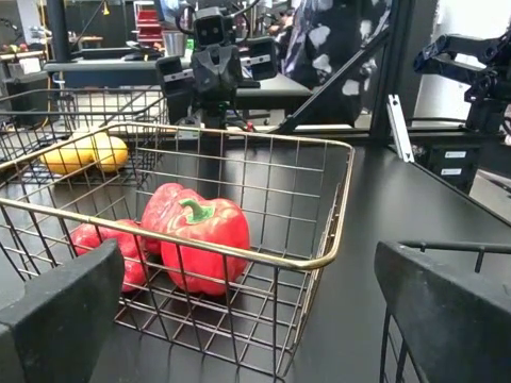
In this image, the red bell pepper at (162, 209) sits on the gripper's left.
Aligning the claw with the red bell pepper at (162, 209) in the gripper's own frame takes 2.7 inches left and 2.9 inches down.
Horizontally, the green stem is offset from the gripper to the left.
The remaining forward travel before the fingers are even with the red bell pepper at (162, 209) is 8.6 inches.
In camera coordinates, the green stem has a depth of 12.2 inches.
